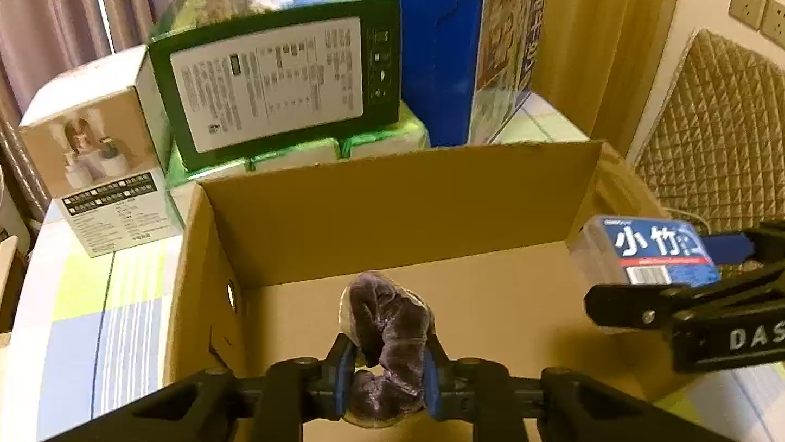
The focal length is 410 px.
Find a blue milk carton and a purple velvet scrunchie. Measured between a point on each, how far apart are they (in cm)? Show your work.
Blue milk carton: at (476, 47), depth ≈ 35.7 cm
Purple velvet scrunchie: at (387, 335), depth ≈ 14.0 cm
Gap across the image ≈ 24.1 cm
Depth gap = 35.7 - 14.0 = 21.7 cm
Total distance = sqrt(gap across the image^2 + depth gap^2) = sqrt(24.1^2 + 21.7^2) = 32.4 cm
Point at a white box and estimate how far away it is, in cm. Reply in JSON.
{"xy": [102, 150], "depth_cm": 30.2}
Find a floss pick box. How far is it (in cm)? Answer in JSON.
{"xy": [650, 248], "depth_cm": 17.6}
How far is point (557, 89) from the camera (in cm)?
71.0
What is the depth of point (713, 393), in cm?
27.7
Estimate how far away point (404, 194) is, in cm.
31.3
